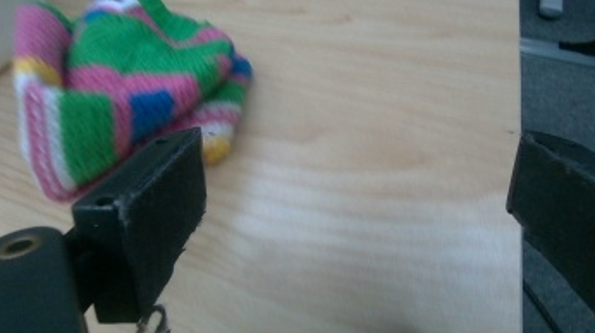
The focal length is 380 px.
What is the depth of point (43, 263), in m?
0.055
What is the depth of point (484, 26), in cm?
24.3
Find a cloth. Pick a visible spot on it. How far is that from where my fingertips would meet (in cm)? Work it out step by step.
Where the fingertips would meet: pixel (348, 153), depth ~ 11.2 cm
Cloth: pixel (117, 98), depth ~ 14.1 cm
Ahead = object depth - fingertip depth = 14.1 - 11.2 = 2.9 cm
Right of the fingertips ~ -8.5 cm
Down from the fingertips ~ -1.9 cm
Distance = sqrt(ahead**2 + right**2 + down**2) = sqrt(2.9**2 + (-8.5)**2 + (-1.9)**2) = 9.2 cm
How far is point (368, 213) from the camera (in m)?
0.161
